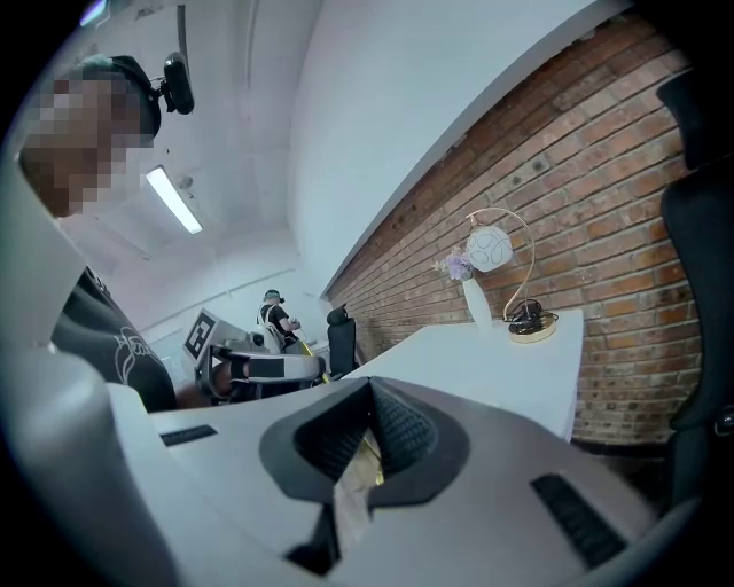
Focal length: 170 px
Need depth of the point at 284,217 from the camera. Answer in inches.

122.4 in

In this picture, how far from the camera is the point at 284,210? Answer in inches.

114.9 in

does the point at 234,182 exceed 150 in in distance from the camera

no

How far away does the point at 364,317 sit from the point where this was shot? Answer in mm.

1955 mm

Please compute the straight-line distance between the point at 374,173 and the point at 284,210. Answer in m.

2.869 m

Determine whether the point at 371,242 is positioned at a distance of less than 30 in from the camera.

no

